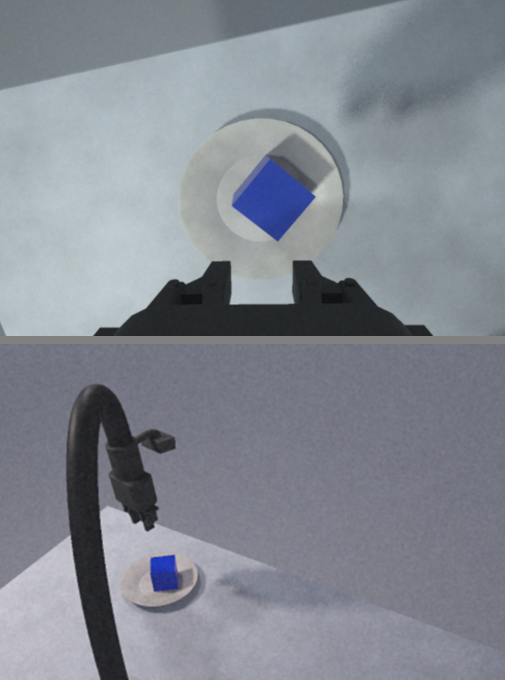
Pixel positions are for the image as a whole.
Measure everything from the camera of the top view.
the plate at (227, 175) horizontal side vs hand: left
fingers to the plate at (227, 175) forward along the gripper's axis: 15 cm
